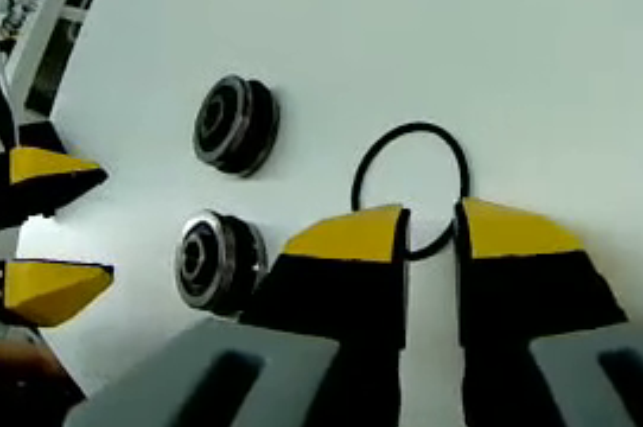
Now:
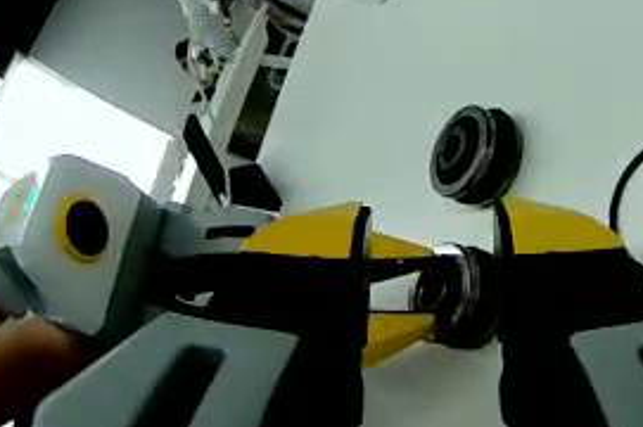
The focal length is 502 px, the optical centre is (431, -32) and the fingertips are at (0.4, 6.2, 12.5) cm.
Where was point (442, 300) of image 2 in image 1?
[201, 267]
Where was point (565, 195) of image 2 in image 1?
[315, 172]
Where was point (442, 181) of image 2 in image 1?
[203, 148]
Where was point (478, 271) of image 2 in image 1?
[234, 241]
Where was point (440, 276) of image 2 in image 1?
[199, 243]
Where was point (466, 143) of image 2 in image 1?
[224, 112]
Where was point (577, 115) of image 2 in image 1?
[330, 93]
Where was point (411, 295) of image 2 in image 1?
[178, 262]
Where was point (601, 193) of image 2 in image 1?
[345, 173]
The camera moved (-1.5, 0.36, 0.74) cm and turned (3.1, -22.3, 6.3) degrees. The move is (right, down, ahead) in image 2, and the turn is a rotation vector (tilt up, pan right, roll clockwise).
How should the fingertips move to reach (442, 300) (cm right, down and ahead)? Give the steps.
Match in image 1: (201, 267)
Lens distortion: too large to triangulate
Estimated depth ≈ 15.3 cm
Right of the camera ≈ 0.4 cm
Down from the camera ≈ 12.0 cm
Offset = (right, down, depth) - fingertips = (0.4, 12.0, 15.3) - (0.4, 6.2, 12.5) = (0.0, 5.8, 2.8) cm
Between the fingers? no
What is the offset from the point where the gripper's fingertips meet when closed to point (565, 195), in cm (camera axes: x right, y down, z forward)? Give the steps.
Match in image 1: (315, 172)
Lens distortion: too large to triangulate
Estimated depth ≈ 15.9 cm
Right of the camera ≈ 4.7 cm
Down from the camera ≈ 8.0 cm
Offset = (right, down, depth) - fingertips = (4.7, 8.0, 15.9) - (0.4, 6.2, 12.5) = (4.3, 1.8, 3.4) cm
Between the fingers? no
